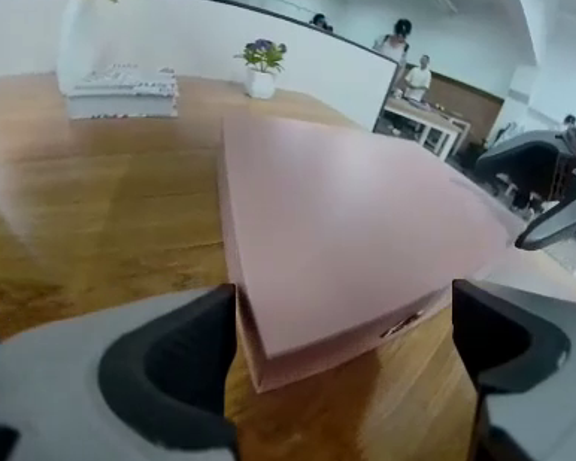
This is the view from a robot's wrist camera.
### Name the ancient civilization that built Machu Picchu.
Machu Picchu was built by the Inca civilization.

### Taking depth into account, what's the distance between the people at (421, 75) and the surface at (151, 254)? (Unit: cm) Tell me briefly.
Straight line: 460 cm.

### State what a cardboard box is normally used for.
It is normally used for storing, protecting or carrying things.

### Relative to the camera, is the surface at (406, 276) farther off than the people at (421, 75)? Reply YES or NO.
NO.

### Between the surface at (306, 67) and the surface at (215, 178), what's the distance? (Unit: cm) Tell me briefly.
68 cm

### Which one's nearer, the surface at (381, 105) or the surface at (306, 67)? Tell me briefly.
Closer: the surface at (306, 67)

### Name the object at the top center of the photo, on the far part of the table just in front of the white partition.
A potted plant with purple flowers

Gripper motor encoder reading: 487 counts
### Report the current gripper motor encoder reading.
The gripper motor encoder reads 487 counts.

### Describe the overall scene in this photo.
A pale pink box sits on a glossy wooden table, with gripper fingers visible at the edges of the view. Other items rest farther back on the table. Beyond a white partition, a few people can be seen in a bright room with work tables.

